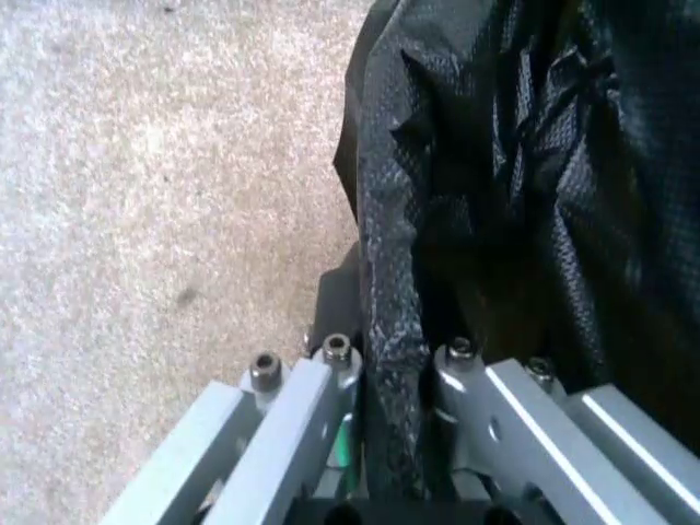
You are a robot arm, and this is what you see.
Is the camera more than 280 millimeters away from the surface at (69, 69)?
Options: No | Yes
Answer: Yes
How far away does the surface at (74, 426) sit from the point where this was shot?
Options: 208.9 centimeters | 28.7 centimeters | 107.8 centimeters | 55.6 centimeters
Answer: 28.7 centimeters
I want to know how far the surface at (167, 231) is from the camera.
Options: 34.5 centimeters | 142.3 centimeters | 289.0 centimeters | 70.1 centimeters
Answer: 34.5 centimeters
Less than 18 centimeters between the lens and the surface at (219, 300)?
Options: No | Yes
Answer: No
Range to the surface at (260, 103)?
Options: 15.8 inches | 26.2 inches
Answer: 15.8 inches
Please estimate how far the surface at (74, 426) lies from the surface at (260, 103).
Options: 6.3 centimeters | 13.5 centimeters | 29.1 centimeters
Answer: 29.1 centimeters
